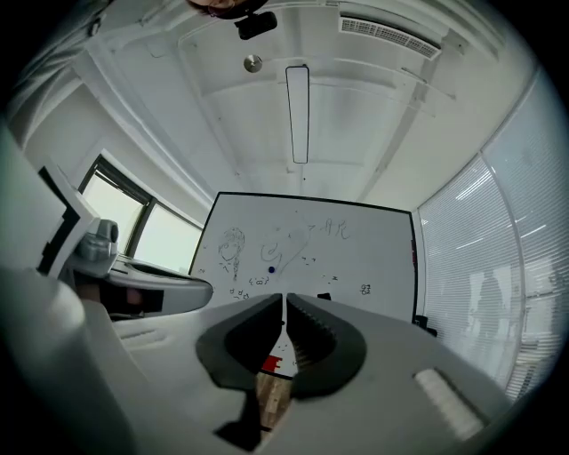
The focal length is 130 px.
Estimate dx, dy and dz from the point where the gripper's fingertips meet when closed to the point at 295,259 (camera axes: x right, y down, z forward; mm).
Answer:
(59, 101, 515)

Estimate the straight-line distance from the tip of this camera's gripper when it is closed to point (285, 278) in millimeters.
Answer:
521

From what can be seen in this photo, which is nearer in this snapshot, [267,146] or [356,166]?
[267,146]

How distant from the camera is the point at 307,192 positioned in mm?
3435

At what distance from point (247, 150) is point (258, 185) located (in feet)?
3.336

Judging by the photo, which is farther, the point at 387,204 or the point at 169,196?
the point at 387,204

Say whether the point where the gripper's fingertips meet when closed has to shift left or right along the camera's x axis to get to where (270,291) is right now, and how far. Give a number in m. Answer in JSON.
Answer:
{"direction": "left", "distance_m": 0.056}

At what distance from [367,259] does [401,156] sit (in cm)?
251.6

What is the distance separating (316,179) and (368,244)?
8.744ft

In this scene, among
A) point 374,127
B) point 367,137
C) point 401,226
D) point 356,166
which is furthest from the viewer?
point 356,166

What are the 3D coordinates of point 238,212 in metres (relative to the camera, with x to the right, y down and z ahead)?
(-0.273, -0.082, 0.773)

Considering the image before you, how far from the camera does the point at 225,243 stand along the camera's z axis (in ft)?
2.325

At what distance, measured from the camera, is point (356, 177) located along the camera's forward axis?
106.11 inches

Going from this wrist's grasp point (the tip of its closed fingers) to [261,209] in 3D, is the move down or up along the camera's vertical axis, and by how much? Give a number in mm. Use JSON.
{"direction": "up", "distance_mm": 152}

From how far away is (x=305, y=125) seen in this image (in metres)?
1.333

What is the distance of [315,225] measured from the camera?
26.53 inches

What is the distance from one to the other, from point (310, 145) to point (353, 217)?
210.0 centimetres

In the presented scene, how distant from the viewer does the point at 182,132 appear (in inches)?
59.93

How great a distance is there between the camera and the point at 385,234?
0.597m

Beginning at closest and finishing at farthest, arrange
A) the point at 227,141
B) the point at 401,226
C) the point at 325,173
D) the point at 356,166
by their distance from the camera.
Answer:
1. the point at 401,226
2. the point at 227,141
3. the point at 356,166
4. the point at 325,173

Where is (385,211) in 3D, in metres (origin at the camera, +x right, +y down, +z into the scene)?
(0.562, -0.086, 0.643)

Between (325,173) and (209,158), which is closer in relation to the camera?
(209,158)

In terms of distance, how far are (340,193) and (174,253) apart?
4.109m

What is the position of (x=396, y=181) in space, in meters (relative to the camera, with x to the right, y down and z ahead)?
(2.095, -0.837, 2.003)

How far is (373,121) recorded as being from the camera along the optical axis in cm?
152.3

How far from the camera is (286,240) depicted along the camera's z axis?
0.664 meters

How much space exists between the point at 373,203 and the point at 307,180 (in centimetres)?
168.3
